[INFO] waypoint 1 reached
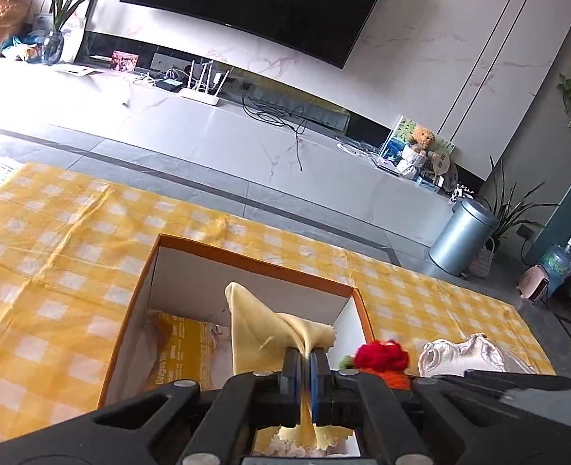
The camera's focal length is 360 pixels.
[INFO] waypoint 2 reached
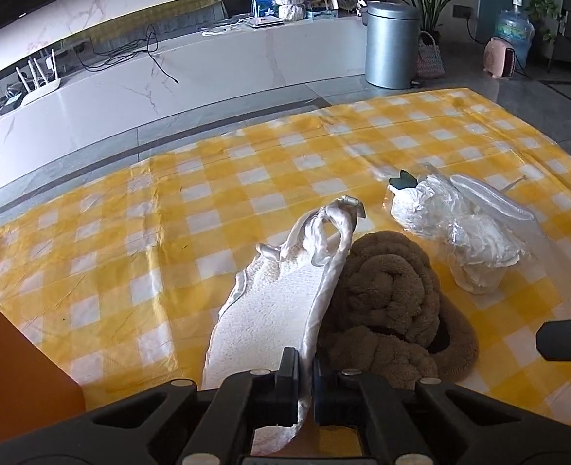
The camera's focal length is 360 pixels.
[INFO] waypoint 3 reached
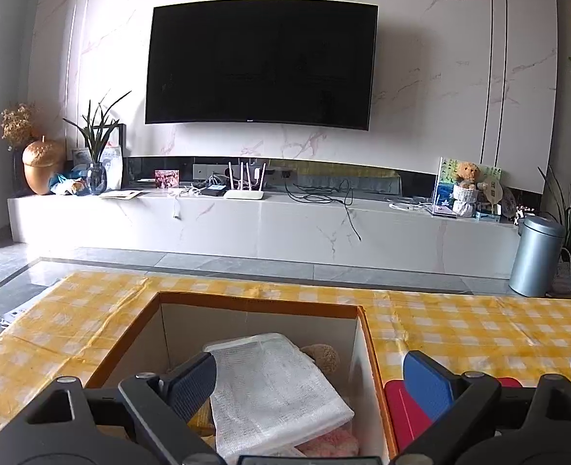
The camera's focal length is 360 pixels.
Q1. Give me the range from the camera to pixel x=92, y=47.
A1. 5.8 feet

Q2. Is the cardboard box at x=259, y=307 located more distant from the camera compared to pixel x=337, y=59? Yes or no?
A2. no

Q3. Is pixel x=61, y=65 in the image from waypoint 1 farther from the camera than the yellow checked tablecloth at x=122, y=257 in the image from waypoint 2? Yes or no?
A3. yes

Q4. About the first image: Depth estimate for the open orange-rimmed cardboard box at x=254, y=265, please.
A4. 1.1 feet

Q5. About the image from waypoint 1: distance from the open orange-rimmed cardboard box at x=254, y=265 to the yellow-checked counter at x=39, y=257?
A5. 0.9 feet

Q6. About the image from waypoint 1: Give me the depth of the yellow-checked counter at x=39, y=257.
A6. 1.2 feet

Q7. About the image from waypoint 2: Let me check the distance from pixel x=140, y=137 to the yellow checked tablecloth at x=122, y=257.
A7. 3.9 feet

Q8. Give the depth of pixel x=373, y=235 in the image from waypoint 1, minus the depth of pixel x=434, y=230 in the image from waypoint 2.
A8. 5.1 feet

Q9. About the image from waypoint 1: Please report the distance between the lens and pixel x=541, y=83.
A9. 5.6 feet

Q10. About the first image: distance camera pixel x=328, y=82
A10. 5.7 feet

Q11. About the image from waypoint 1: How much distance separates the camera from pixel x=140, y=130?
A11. 5.2 feet

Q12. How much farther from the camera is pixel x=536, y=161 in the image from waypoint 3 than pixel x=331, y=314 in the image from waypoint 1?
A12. 4.5 feet

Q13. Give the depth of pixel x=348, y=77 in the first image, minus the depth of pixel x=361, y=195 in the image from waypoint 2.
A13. 4.6 feet

